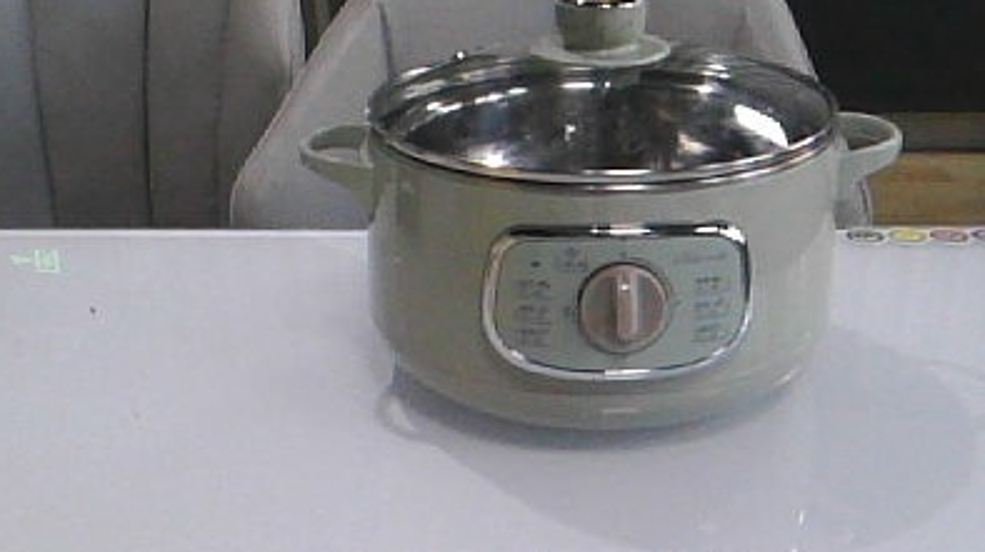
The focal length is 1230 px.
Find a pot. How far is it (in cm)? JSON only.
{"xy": [601, 218], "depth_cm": 53.4}
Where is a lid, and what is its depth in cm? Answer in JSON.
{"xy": [463, 131], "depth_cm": 64.7}
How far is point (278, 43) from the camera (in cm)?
135.4
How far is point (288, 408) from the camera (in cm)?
64.1
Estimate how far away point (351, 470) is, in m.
0.586
